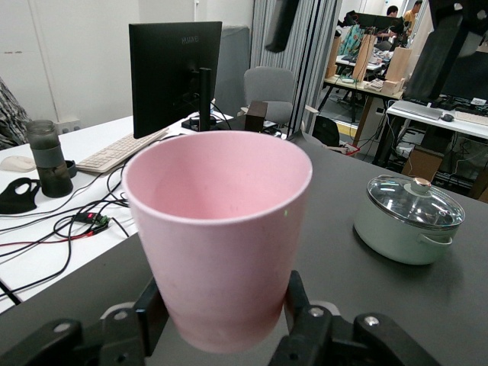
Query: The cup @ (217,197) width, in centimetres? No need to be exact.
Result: Around 6 cm
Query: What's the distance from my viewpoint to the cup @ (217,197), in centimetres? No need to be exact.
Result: Around 15 cm
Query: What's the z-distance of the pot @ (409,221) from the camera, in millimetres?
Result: Around 684 mm
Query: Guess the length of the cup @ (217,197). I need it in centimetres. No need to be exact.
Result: Around 9 cm
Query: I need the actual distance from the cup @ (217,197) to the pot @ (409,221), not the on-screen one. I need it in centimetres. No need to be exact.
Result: Around 67 cm
